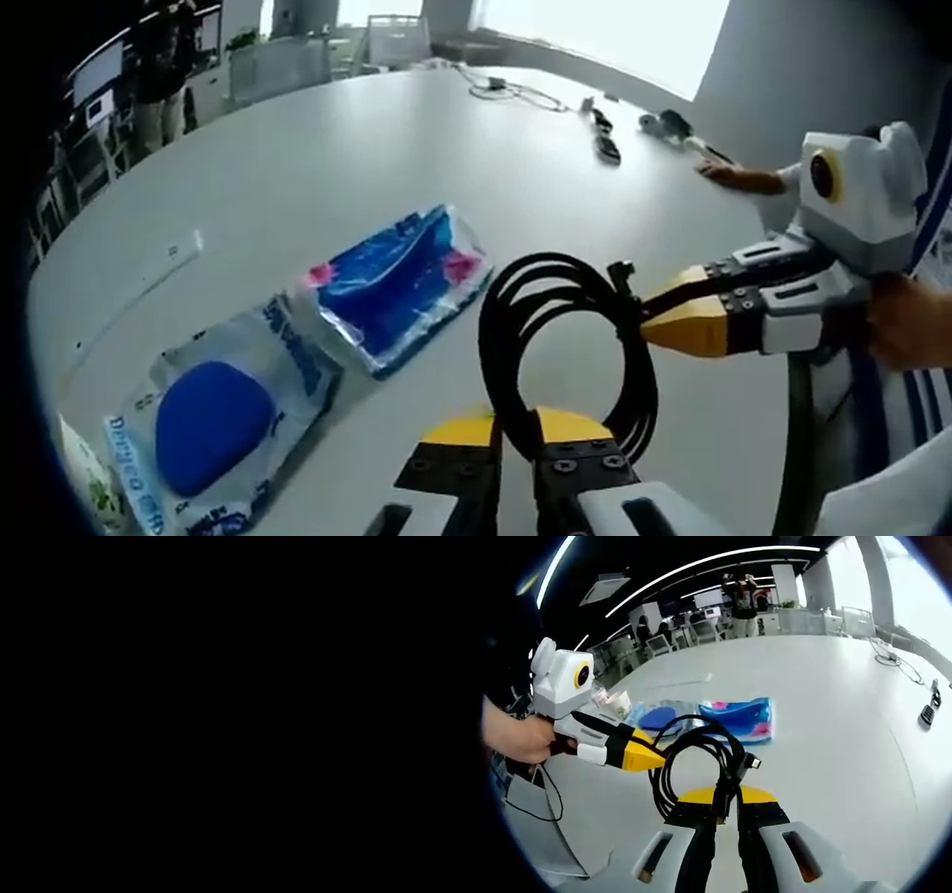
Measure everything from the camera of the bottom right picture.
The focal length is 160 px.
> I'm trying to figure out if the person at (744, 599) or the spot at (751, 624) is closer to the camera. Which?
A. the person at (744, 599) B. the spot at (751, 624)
A
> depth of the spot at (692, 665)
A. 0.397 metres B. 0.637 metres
B
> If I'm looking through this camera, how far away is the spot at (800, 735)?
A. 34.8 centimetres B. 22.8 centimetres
B
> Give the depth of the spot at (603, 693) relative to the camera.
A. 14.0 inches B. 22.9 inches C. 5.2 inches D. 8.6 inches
A
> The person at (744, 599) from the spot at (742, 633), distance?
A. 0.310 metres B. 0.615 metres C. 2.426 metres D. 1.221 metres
B
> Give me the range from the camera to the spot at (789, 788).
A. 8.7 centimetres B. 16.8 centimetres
B
